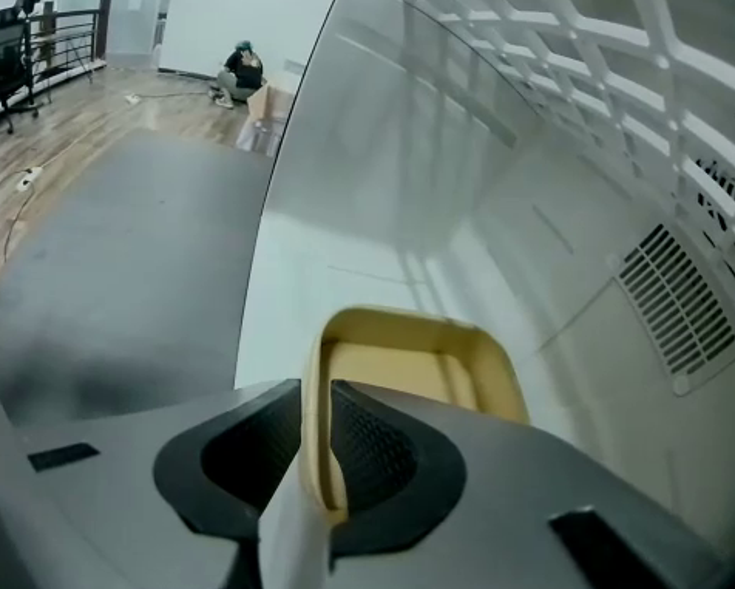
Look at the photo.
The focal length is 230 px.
[request] what depth is the shallow yellow container at (420, 371) at
Report lengths in metres. Digits only.
[reply] 0.178
[request] how much deeper in the frame is the spot at (224, 90) than the spot at (152, 113)
Report lengths in metres. Digits only.
[reply] 0.499
[request] Where along the depth axis is the spot at (164, 326), counting from the camera (metres)? Digits only.
[reply] 0.163
[request] How far off is the spot at (368, 340) from whoever took this picture (metres)? Digits only.
[reply] 0.164
